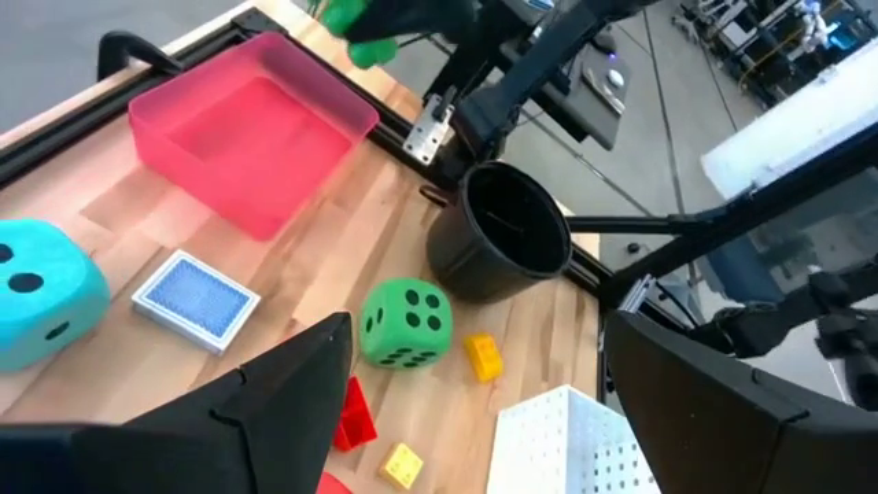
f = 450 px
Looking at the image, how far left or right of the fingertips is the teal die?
Laterally, the teal die lies away from the gripper tips by 286 mm left.
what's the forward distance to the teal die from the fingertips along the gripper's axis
To be level with the teal die, the gripper must still advance 177 mm.
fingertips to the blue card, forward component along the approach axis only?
In the gripper's forward direction, the gap from the tips to the blue card measures 279 mm.
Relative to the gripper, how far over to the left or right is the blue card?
The arm's lateral step to align the jaws with the blue card is 243 mm left.
